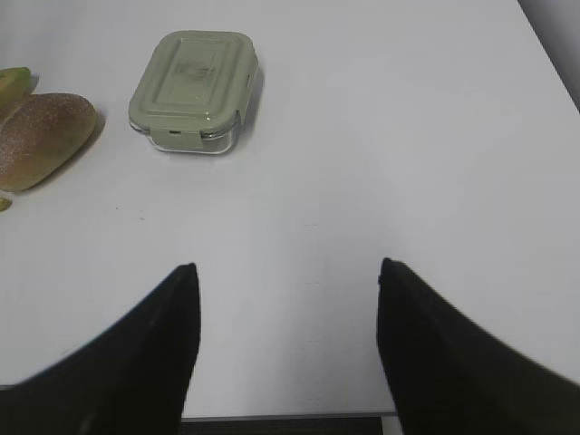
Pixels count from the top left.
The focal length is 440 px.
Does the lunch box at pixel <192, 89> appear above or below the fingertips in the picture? above
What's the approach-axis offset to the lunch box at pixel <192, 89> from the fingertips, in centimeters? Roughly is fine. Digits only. 33
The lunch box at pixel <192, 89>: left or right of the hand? left
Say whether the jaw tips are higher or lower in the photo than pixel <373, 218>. lower
